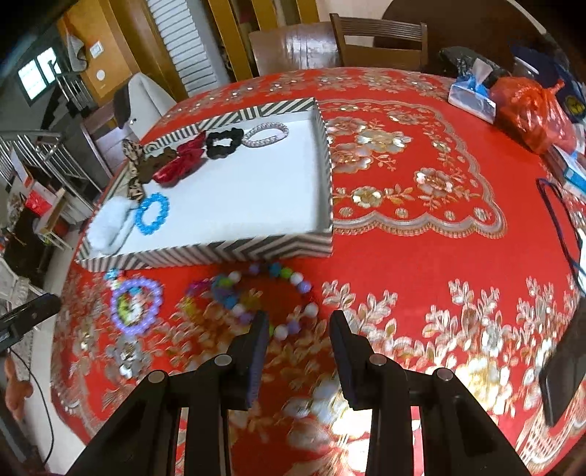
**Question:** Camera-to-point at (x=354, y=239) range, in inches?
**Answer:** 7.1in

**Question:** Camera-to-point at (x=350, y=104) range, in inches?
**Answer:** 11.6in

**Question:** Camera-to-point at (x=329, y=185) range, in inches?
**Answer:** 6.5in

